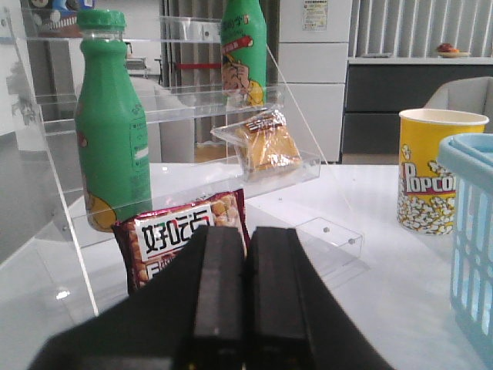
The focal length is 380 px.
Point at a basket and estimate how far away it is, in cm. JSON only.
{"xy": [466, 153], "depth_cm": 33.4}
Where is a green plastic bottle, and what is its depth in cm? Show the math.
Position in the image: (110, 115)
Edges: (76, 123), (144, 115)
Apparent span = √((144 - 76)² + (123 - 115)²) = 68 px
True span ≈ 6.2 cm
Distance from the camera = focal length × true span / apparent span = 380 × 6.2 / 68 = 34.6 cm
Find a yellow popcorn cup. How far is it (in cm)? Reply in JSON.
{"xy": [427, 184], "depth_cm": 56.4}
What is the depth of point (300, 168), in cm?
52.9
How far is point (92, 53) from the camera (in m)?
0.337
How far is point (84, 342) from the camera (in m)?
0.062
